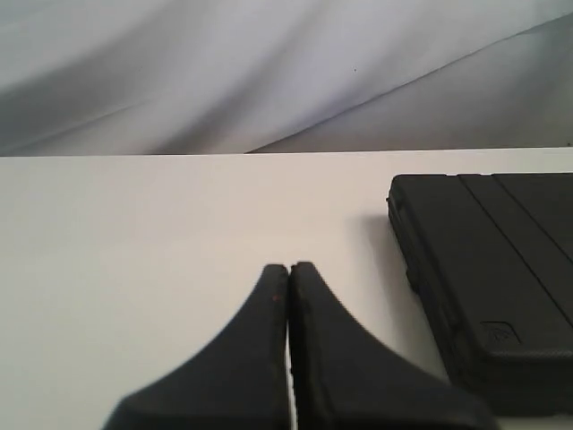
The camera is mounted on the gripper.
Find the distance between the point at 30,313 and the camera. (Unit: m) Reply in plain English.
0.397 m, roughly.

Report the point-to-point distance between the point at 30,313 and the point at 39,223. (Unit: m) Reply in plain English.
Close to 0.163 m.

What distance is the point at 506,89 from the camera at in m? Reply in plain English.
Approximately 0.953 m.

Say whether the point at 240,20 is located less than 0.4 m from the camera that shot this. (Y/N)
N

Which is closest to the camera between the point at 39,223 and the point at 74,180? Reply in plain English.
The nearer one is the point at 39,223.

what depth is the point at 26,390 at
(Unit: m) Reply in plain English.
0.327 m from the camera.

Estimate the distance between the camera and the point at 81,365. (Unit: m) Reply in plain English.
0.346 m or so.

